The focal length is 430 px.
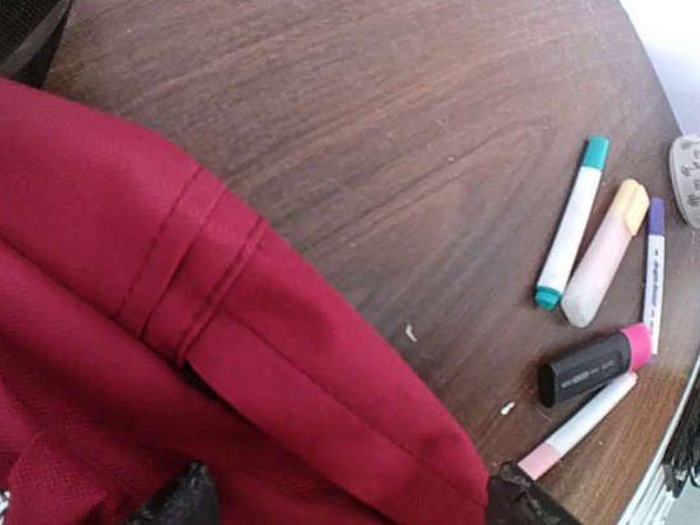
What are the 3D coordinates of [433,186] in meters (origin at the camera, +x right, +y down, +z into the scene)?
(0.034, -0.031, 0.171)

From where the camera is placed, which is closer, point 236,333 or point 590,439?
point 236,333

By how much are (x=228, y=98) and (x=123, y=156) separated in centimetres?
6.4

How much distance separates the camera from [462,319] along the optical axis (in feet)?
0.568

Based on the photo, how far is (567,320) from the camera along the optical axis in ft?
0.679

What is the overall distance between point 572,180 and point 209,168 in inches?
7.70

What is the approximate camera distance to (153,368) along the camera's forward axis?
0.292 feet

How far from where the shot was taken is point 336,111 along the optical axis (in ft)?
0.505

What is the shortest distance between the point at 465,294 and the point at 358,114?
0.085 metres

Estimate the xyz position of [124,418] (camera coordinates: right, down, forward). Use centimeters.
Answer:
(-5.4, 3.7, 8.8)

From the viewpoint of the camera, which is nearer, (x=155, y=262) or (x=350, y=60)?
(x=155, y=262)

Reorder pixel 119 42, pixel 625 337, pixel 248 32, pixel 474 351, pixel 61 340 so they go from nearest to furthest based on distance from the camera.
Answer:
pixel 61 340
pixel 119 42
pixel 248 32
pixel 474 351
pixel 625 337

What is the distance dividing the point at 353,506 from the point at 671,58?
481 mm

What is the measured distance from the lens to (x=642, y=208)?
0.229m

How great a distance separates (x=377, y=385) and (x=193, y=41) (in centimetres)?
12.9

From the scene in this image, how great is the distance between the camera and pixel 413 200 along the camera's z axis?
0.166 metres

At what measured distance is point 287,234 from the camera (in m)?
0.142

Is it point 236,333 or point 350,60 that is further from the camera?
point 350,60

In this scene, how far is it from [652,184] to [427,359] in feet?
0.852

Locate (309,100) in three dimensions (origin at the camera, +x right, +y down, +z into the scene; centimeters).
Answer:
(-1.5, -6.0, 14.9)

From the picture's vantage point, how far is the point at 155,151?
0.086 meters

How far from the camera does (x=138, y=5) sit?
0.121 metres

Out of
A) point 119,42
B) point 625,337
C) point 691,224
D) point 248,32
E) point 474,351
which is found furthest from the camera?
point 691,224
